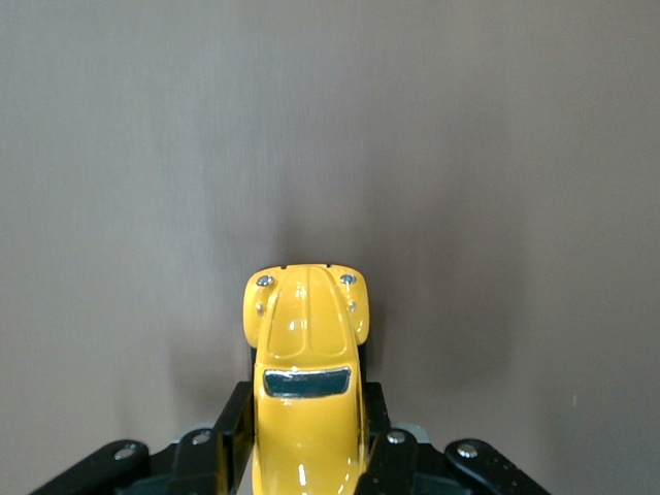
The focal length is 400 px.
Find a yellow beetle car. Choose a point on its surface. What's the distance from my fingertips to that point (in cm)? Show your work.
Where the fingertips would meet: at (308, 403), depth ≈ 16.4 cm
Yellow beetle car: at (305, 311), depth ≈ 13.9 cm
Ahead = object depth - fingertip depth = 13.9 - 16.4 = -2.5 cm
Right of the fingertips ≈ 0.1 cm
Down from the fingertips ≈ -4.1 cm
Distance = √(ahead² + right² + down²) = √((-2.5)² + 0.1² + (-4.1)²) = 4.8 cm
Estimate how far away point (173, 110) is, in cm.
15.6
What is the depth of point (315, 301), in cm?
14.1
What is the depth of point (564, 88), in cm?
16.5
